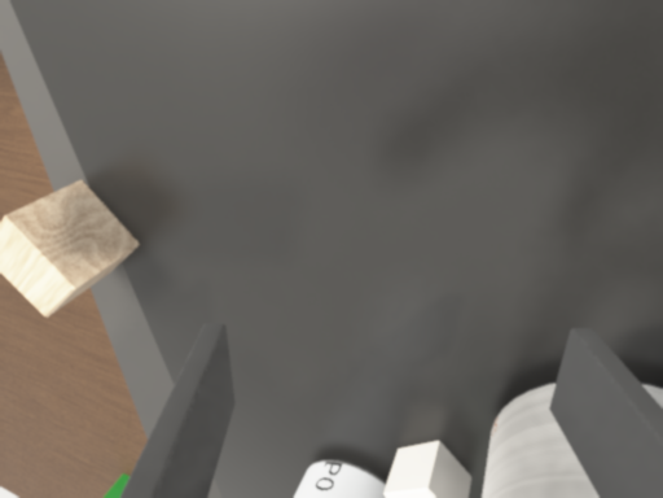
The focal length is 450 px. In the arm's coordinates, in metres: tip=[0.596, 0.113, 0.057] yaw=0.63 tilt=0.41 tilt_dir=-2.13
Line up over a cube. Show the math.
Cube: at (427, 474)
Going straight down, the gripper lands at: (440, 250)
Error right in the picture ≈ 0.009 m, ignoring height (the point only appears left of the landing spot because of the viewpoint)
Error up in the picture ≈ -0.087 m
Picture right, in the arm's axes = (cos(yaw), sin(yaw)) = (cos(0.63), sin(0.63)) = (0.808, 0.589)
Picture up, in the arm's axes = (-sin(yaw), cos(yaw)) = (-0.589, 0.808)
Move = error right · picture right + error up · picture up = 0.009 · (0.808, 0.589) + (-0.087) · (-0.589, 0.808) = (0.059, -0.065) m
Target = tip + move = (0.596, 0.113) + (0.059, -0.065) = (0.655, 0.048) m
Length of the move = √(0.059² + (-0.065)²) = 0.088 m
Already lined up (within 0.02 m)? 0.088 ≥ 0.02, so no
